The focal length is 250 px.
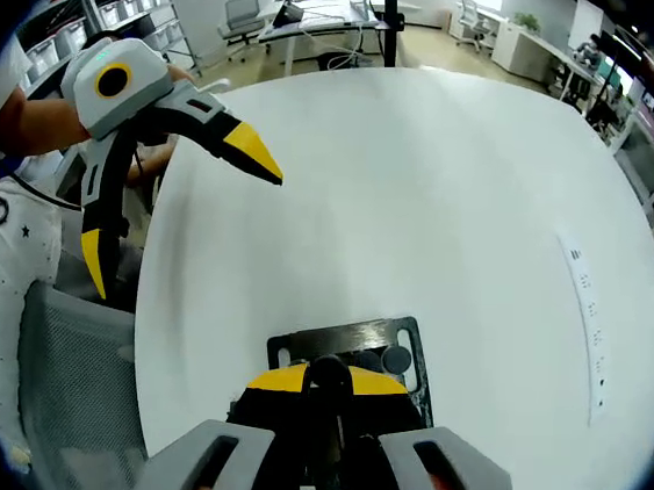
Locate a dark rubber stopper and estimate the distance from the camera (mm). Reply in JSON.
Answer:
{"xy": [329, 369], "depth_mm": 115}

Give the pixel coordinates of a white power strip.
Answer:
[589, 326]

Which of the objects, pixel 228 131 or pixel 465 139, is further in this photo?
pixel 465 139

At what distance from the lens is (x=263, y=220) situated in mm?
274

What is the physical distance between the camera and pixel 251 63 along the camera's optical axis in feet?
7.187

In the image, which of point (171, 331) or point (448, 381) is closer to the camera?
point (448, 381)

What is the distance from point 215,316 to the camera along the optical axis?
228mm

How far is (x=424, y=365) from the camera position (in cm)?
19.0

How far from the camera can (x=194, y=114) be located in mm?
136

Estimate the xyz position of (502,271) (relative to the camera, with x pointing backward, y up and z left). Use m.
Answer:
(-0.224, -0.028, -0.196)

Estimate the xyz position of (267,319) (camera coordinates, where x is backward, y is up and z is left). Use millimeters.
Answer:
(-224, -72, 56)

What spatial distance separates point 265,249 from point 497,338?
26.4 cm

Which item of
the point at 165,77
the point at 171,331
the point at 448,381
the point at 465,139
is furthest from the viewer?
the point at 465,139

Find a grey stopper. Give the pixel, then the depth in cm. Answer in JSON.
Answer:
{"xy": [397, 360], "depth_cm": 14.3}

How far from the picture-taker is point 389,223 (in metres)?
0.260

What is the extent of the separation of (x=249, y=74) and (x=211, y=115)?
8.599ft

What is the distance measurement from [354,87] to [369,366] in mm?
453

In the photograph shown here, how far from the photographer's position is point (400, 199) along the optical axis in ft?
0.894

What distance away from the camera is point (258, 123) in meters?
0.363

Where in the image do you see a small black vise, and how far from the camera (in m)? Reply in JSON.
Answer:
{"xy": [405, 331], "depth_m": 0.207}

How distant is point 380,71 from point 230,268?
493mm
